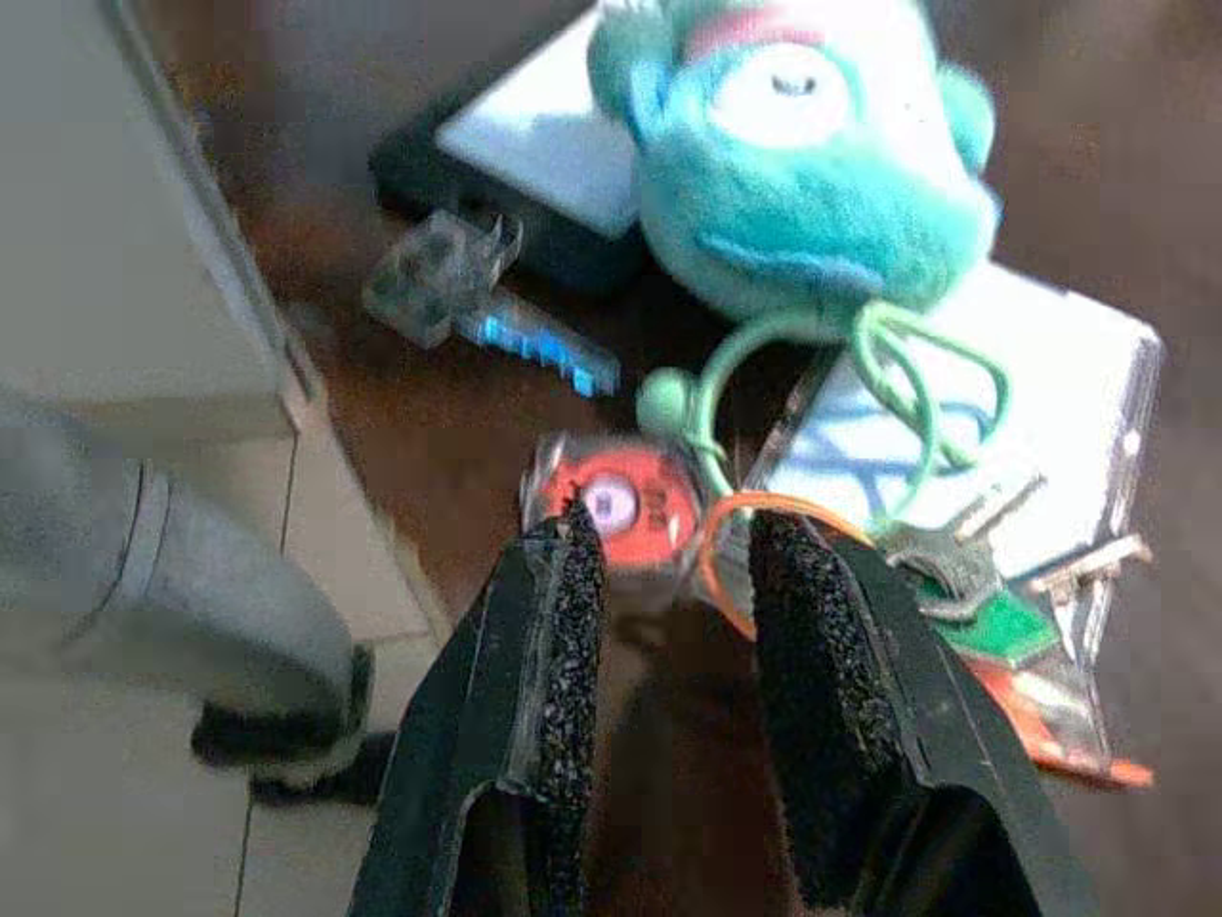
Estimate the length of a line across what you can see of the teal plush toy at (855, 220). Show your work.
Actual size ≈ 6.1 cm
Endpoints: (653, 249), (995, 201)
Size in pixels = √((995 - 653)² + (249 - 201)²) = 345 px
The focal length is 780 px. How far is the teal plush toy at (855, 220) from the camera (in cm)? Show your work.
Depth = focal length × actual size / size in pixels = 780 × 6.1 / 345 = 13.8 cm
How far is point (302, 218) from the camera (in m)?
0.175
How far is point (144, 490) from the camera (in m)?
0.338
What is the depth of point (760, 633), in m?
0.103
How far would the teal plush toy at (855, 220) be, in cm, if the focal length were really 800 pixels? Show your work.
Depth = focal length × actual size / size in pixels = 800 × 6.1 / 345 = 14.1 cm
